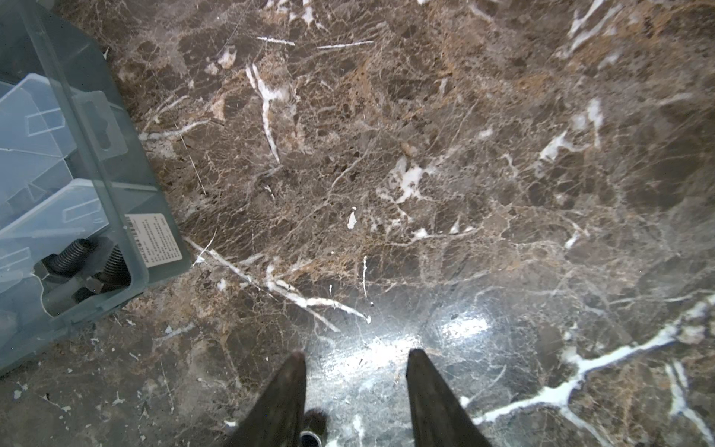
Q1. distance from camera to point column 355, row 201?
A1. Measured from the camera, point column 355, row 201 is 7.0 inches away.

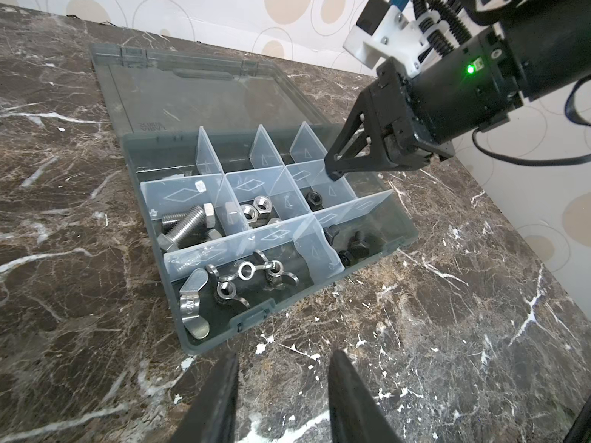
Q2. distance from camera to point column 320, row 406?
A2. Measured from the camera, point column 320, row 406 is 9.0 inches away.

